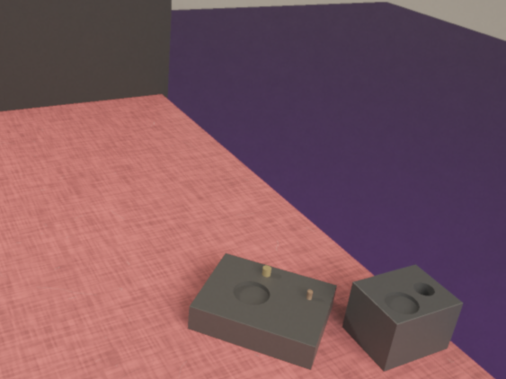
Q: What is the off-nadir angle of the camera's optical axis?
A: about 61 deg
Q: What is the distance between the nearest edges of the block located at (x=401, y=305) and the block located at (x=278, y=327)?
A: about 0.015m
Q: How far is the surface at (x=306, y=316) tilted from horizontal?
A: about 0 deg
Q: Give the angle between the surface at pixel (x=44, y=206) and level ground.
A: about 0 deg
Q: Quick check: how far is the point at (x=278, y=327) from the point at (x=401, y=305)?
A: about 0.112m
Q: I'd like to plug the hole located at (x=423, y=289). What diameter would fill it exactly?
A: about 0.019m
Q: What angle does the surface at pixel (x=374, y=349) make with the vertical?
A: about 0 deg
